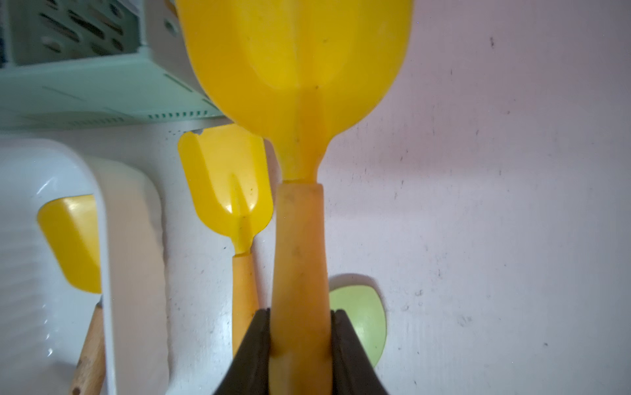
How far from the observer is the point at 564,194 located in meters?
0.16

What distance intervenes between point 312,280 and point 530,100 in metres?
0.21

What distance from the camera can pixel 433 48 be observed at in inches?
6.70

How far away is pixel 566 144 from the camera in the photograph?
6.34 inches

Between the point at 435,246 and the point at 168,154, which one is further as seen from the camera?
the point at 168,154

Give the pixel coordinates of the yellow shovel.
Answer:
[297,85]

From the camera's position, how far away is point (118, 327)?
159mm

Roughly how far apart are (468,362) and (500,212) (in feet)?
0.38

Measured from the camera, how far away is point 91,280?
19.6 cm

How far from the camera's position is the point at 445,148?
0.564 feet

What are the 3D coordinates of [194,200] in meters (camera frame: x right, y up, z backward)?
(-0.096, -0.003, -0.193)

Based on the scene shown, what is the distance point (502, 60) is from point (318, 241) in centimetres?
19.8

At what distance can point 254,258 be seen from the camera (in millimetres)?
197

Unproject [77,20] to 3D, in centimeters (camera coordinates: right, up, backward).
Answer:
(-16.4, 11.8, -15.8)

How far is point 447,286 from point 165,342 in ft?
0.83

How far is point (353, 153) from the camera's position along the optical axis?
18.1 cm

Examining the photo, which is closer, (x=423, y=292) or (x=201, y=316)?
(x=423, y=292)
